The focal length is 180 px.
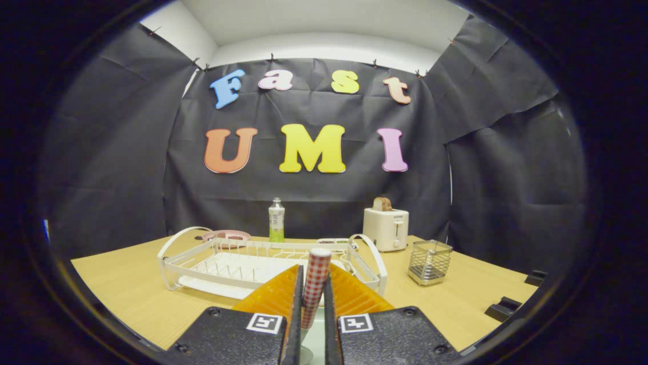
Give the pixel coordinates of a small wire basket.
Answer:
(429,261)

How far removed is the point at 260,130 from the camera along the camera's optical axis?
947 mm

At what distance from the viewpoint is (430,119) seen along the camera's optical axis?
107.3 centimetres

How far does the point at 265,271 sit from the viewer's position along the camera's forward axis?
379 millimetres

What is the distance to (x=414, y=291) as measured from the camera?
28.5cm

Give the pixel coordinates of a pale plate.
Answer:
(315,331)

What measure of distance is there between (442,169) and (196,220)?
59.53 inches

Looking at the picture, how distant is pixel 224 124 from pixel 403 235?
1109 mm

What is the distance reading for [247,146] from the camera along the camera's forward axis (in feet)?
3.03

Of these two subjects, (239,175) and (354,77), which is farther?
(354,77)

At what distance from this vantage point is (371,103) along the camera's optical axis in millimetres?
1053

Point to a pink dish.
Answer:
[225,235]

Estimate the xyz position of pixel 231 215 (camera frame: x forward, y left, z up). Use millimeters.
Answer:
(855, 477, -192)

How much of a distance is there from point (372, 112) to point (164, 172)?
132.2 centimetres

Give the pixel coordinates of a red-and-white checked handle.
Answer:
(316, 268)

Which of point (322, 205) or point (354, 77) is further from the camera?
point (354, 77)

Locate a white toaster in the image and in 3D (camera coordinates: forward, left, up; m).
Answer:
[386, 228], at (0.610, -0.222, -0.183)

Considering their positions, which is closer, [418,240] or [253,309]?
[253,309]

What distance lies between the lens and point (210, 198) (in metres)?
0.84

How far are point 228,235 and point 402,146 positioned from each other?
1067mm

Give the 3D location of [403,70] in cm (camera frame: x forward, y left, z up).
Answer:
(112.7, -66.5, 107.0)

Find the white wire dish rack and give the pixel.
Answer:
(219, 266)

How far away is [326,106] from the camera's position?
1.02m
